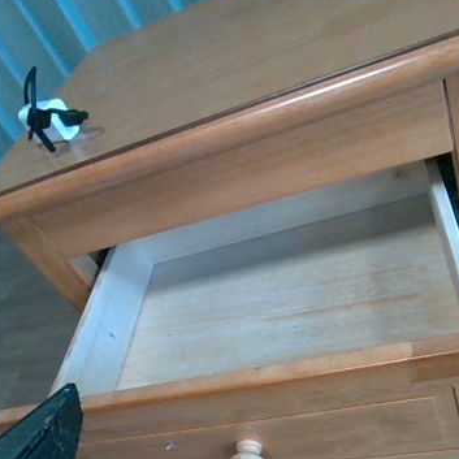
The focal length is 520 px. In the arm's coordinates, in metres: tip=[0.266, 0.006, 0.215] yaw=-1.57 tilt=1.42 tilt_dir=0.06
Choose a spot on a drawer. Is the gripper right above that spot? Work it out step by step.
Drawer: pixel (280, 420)
Where the gripper would land: below the picture
Gap right in the picture ≈ -0.070 m
Gap up in the picture ≈ 0.146 m
Picture right, in the arm's axes = (cos(yaw), sin(yaw)) = (cos(-1.57), sin(-1.57)) = (0.001, -1.000)
Picture up, in the arm's axes = (-sin(yaw), cos(yaw)) = (1.000, 0.001)
Move = gap right · picture right + gap up · picture up = -0.070 · (0.001, -1.000) + 0.146 · (1.000, 0.001) = (0.146, 0.070) m
Target = tip + move = (0.266, 0.006) + (0.146, 0.070) = (0.412, 0.076) m
Length of the move = √(0.146² + 0.070²) = 0.162 m
Lined up (within 0.02 m)? 0.162 ≥ 0.02, so no
